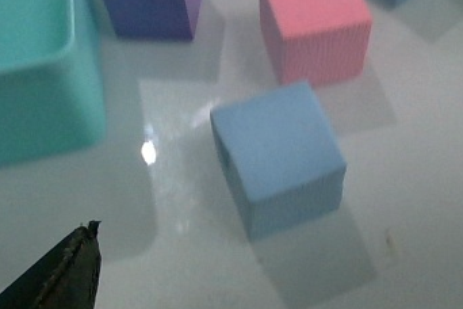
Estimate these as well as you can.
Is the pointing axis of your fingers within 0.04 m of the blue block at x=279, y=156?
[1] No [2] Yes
[1]
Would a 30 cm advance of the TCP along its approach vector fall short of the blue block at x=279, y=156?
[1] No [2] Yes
[1]
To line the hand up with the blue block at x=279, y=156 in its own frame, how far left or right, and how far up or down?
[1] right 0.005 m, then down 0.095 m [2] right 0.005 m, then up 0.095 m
[1]
